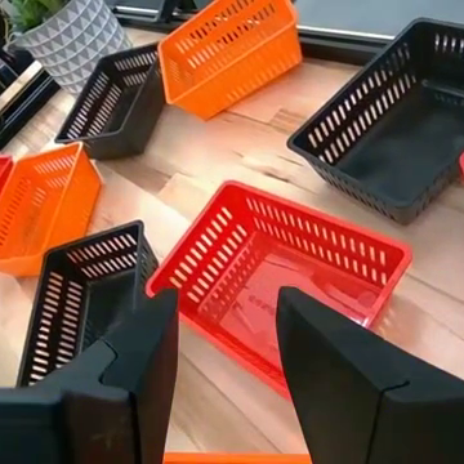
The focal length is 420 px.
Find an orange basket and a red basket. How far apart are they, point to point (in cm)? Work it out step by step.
Orange basket: at (40, 214), depth ≈ 54.1 cm
Red basket: at (261, 244), depth ≈ 36.3 cm
Difference across the image ≈ 25.6 cm
Depth difference = 54.1 − 36.3 = 17.8 cm
Straight-line distance = √(difference across the image² + depth difference²) = √(25.6² + 17.8²) = 31.2 cm
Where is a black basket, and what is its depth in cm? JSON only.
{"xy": [441, 90], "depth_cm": 36.1}
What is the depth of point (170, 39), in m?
0.503
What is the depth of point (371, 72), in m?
0.346
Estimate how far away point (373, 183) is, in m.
0.344
